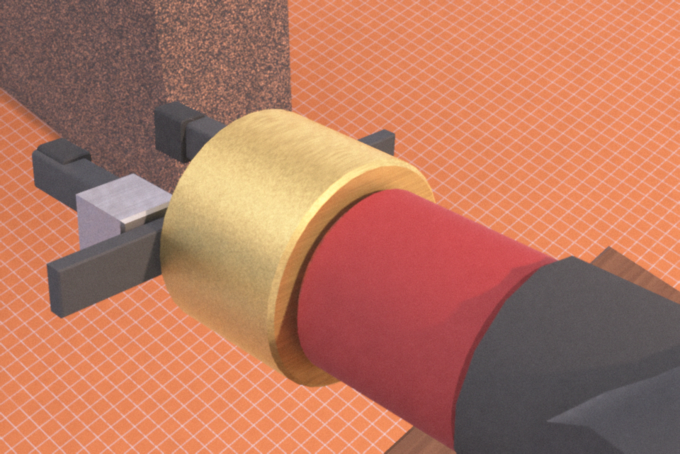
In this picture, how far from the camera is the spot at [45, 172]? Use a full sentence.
The distance from the camera to the spot at [45, 172] is 37.8 cm.
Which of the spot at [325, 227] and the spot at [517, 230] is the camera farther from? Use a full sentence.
Of the spot at [325, 227] and the spot at [517, 230], the camera is farther from the spot at [517, 230].
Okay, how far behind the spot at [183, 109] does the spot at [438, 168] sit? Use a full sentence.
The depth of the spot at [438, 168] minus the depth of the spot at [183, 109] comes out to 137.9 cm.
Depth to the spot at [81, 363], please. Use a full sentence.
Relative to the camera, the spot at [81, 363] sits at a depth of 155.1 cm.
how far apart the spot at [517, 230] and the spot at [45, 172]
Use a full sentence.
The actual distance between the spot at [517, 230] and the spot at [45, 172] is close to 137.3 cm.
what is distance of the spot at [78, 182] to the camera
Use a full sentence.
Looking through the camera, the spot at [78, 182] is about 36.5 cm away.
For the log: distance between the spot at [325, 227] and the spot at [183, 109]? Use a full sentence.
Measured in 3D, the distance from the spot at [325, 227] to the spot at [183, 109] is 11.6 cm.
